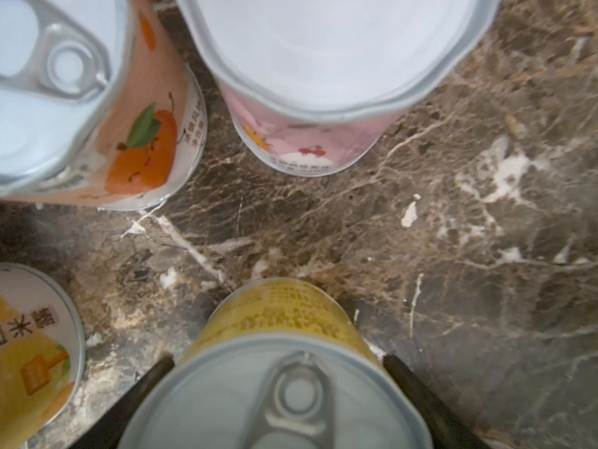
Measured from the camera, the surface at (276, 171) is 0.117 m away.
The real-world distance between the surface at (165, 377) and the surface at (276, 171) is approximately 0.084 m.
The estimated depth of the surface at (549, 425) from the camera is 0.125 m.
